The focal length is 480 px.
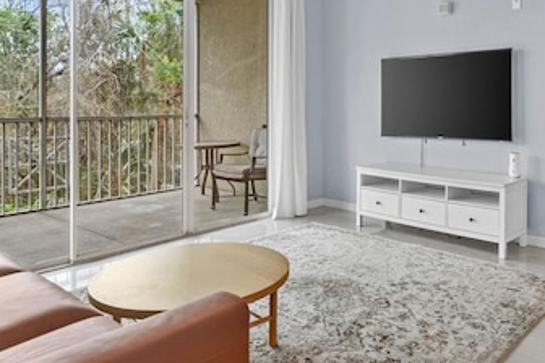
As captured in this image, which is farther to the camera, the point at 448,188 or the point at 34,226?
the point at 34,226

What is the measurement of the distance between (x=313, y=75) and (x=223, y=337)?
424cm

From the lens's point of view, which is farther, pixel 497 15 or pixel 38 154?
pixel 38 154

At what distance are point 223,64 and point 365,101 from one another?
146 cm

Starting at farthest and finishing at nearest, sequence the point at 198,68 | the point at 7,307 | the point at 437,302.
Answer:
the point at 198,68
the point at 437,302
the point at 7,307

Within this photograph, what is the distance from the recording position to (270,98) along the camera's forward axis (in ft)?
16.0

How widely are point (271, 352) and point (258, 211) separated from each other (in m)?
2.73

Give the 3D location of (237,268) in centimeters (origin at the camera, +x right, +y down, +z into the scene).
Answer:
(-14, 38, 234)

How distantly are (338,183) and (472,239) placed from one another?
1.76 meters

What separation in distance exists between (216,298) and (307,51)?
417cm

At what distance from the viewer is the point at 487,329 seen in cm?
235

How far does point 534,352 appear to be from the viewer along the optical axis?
215 cm

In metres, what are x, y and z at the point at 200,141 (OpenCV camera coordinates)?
(-0.68, -0.41, 4.99)

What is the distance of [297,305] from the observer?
111 inches

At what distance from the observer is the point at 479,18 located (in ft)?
12.2

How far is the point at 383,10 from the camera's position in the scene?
14.7ft

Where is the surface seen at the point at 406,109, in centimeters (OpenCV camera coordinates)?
(124, -66, 429)

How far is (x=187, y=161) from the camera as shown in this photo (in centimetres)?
429

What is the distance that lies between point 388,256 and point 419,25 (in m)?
2.16

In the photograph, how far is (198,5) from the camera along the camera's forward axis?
4.34m

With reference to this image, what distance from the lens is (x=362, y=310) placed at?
8.80 feet

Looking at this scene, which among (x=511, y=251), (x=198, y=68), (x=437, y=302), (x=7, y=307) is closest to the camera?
(x=7, y=307)

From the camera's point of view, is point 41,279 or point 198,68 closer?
point 41,279
